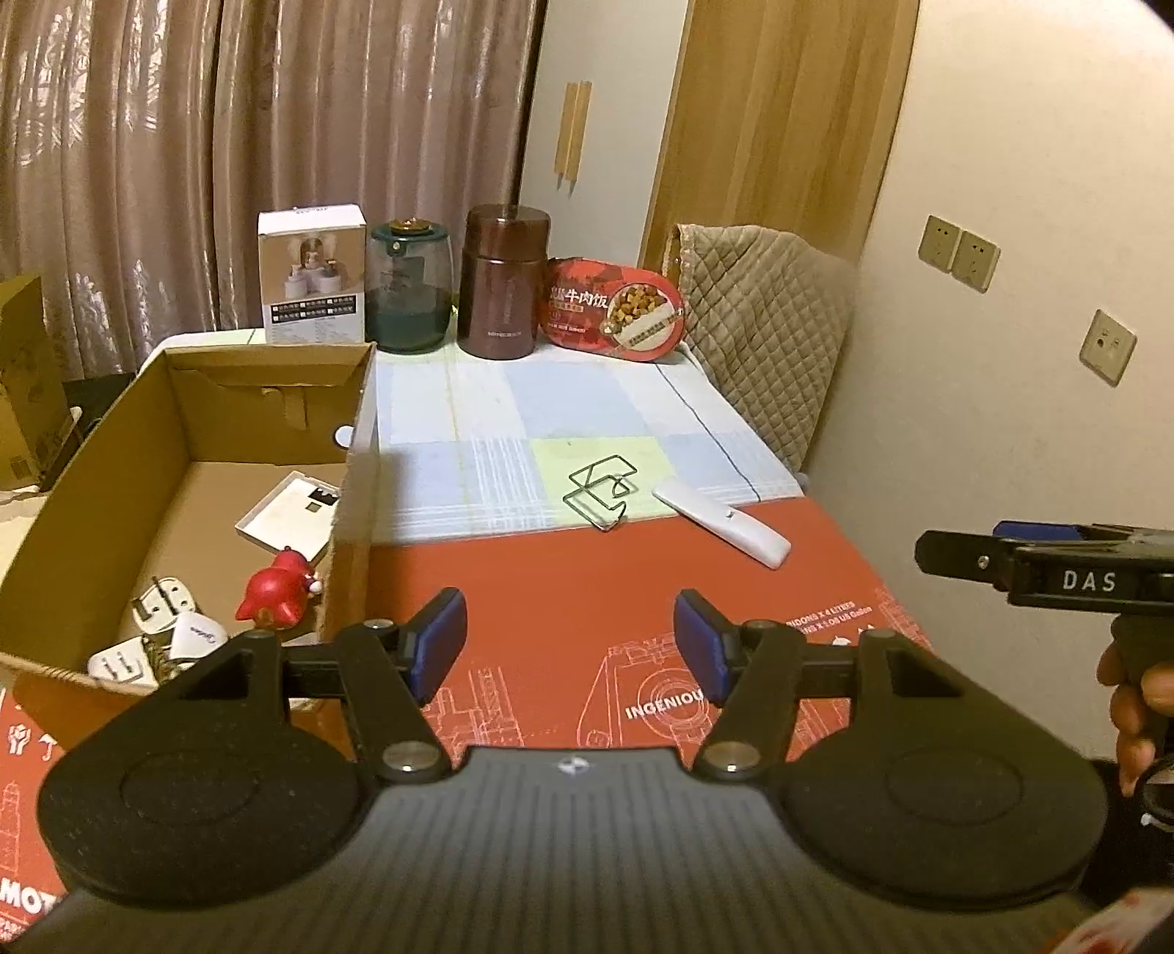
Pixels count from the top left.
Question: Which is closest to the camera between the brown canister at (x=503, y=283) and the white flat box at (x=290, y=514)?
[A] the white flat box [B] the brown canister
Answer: A

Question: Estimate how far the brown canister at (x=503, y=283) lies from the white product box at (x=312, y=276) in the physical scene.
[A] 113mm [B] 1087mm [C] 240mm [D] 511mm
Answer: C

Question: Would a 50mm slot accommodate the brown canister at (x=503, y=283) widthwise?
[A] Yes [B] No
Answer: B

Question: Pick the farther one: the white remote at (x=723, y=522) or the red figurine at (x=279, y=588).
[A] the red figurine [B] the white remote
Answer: B

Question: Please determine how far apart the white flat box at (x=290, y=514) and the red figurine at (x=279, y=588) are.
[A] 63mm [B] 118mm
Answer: B

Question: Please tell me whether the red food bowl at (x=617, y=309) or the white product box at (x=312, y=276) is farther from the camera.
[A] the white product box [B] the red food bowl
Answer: B

